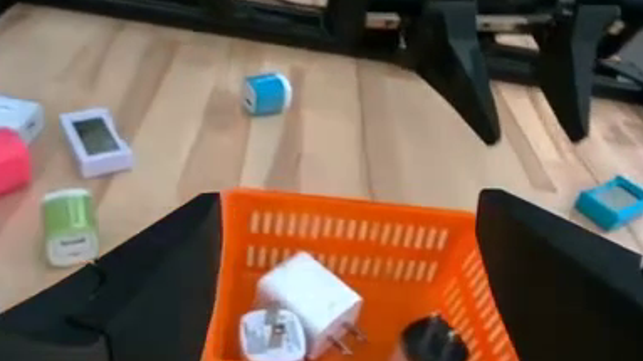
Depth to the spot at <151, 341>, please. Give it in cm. Tell me briefly.
7.3 cm, roughly.

What depth does the camera see the spot at <504, 345> at? Give it in cm. Answer in a sentence.
It's roughly 27.8 cm from the lens.

The spot at <264, 304> from the spot at <225, 42>, distance? Give it in cm. Tell me briefly.
About 35.5 cm, straight-line.

Work out how far the spot at <447, 247> is from the camera's viewpoint. Give it in cm. Answer in a sentence.
I'd estimate 33.8 cm.

Does the spot at <203, 245> lie farther from the camera than the spot at <264, 304>? Reply YES or NO.
NO

Find the depth of the spot at <215, 188>. Give it in cm. Tell me briefly.
Close to 39.5 cm.

